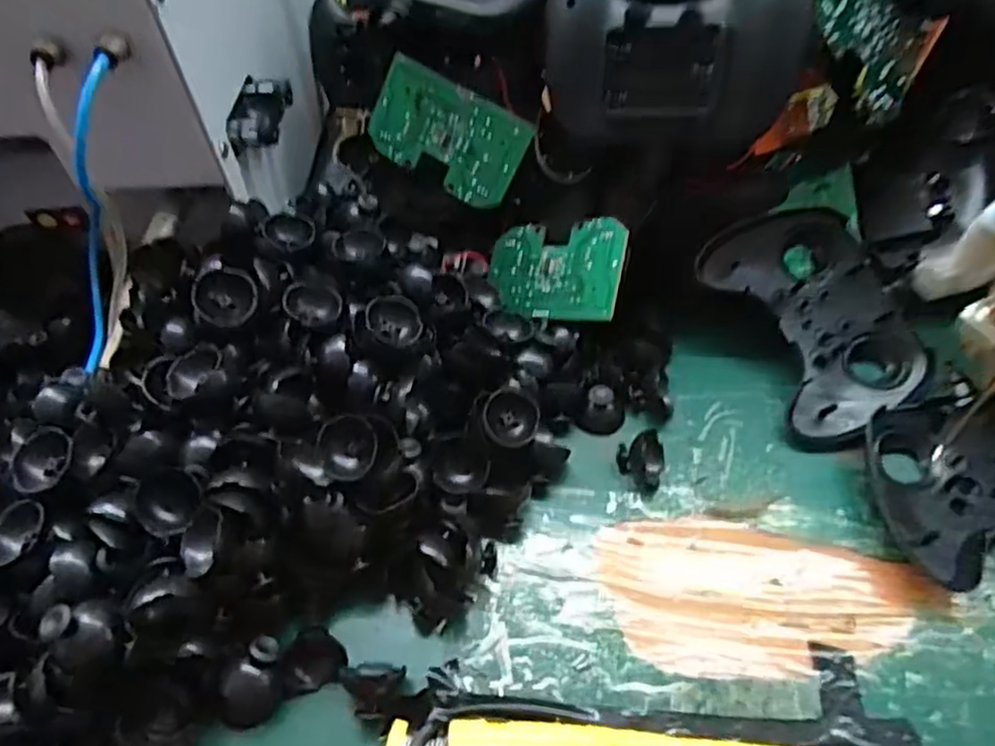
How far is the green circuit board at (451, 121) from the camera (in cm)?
39.1
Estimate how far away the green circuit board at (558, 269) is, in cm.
37.4
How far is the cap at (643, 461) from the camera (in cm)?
33.2
